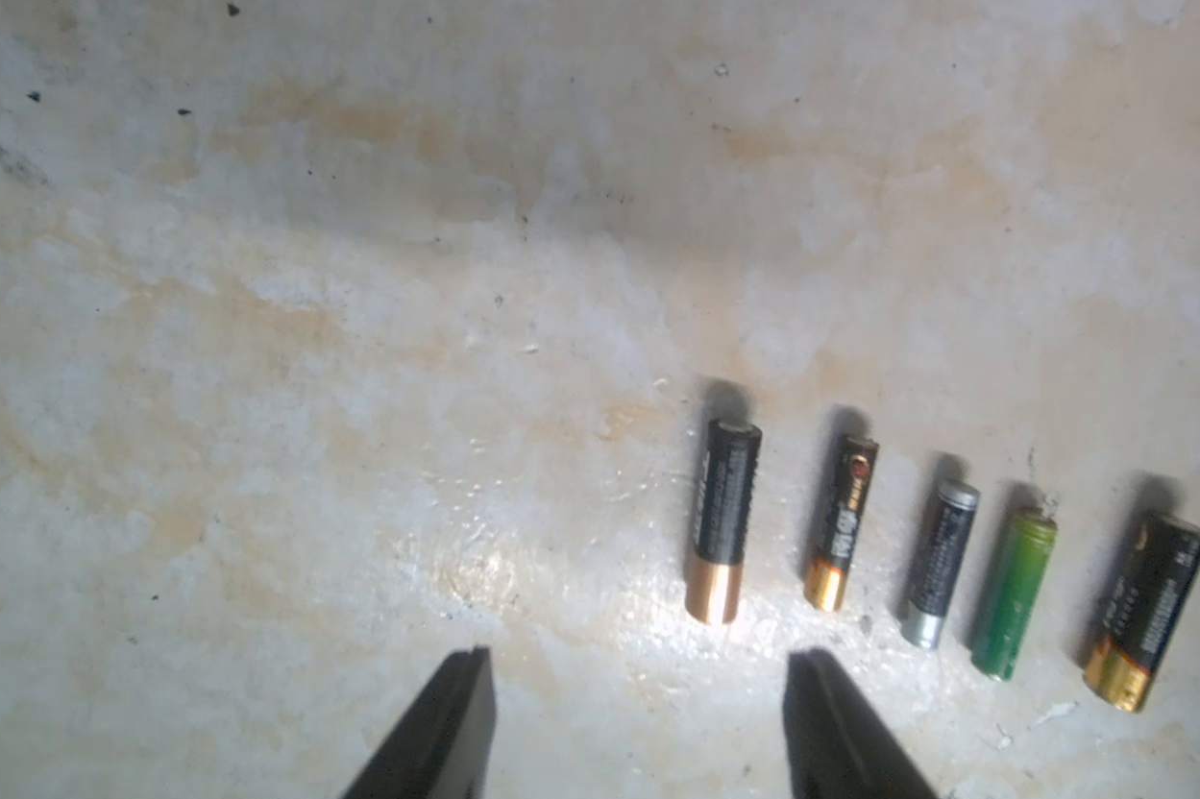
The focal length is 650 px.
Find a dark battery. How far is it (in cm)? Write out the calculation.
Position in the image: (1167, 551)
Endpoints: (1106, 700), (1179, 521)
Size in the image = sqrt((1179 - 1106)**2 + (700 - 521)**2) = 193 px
True size ~ 4.9 cm
Depth = focal length * true size / size in the image = 650 * 4.9 / 193 = 16.5 cm
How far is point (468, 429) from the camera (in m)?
0.170
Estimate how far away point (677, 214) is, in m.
0.162
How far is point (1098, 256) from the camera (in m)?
0.164
